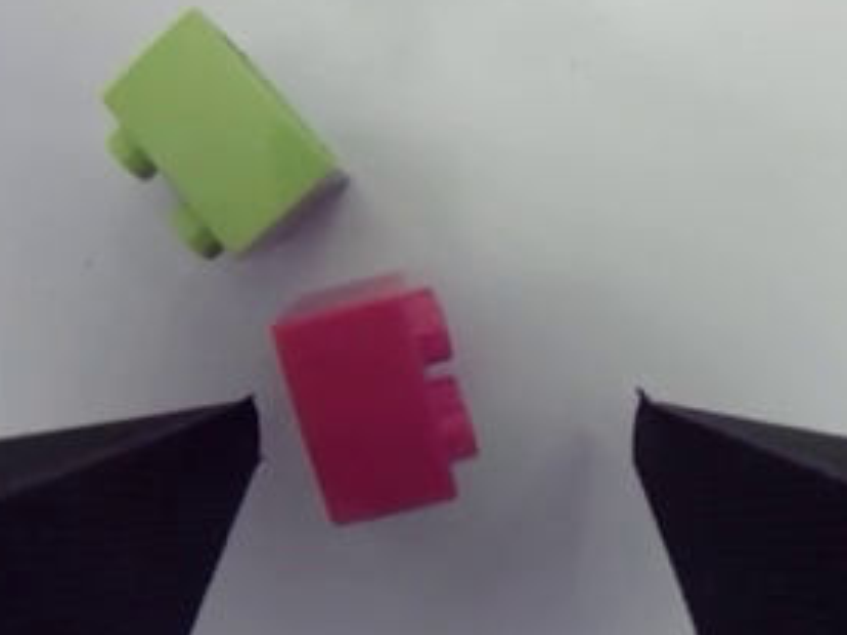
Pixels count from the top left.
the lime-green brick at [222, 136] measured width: 20 mm.
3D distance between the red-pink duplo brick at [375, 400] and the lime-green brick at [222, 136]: 42 mm.
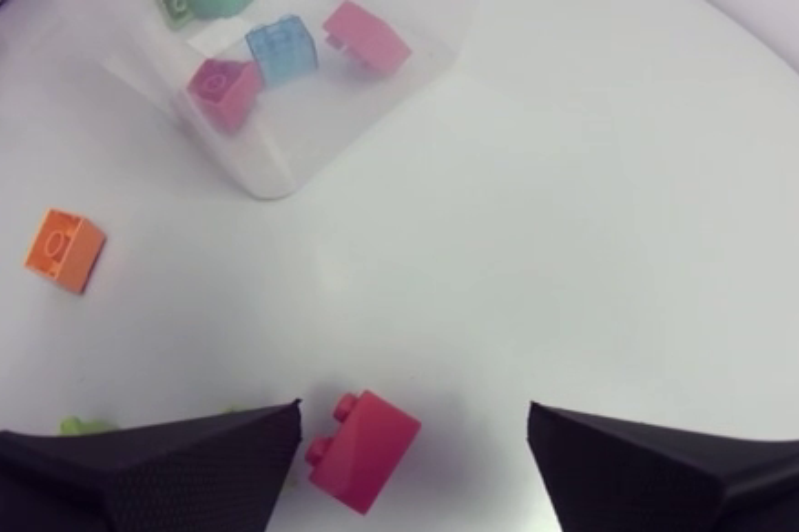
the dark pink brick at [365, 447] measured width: 19 mm.
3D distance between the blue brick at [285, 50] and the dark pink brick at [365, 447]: 191 mm.
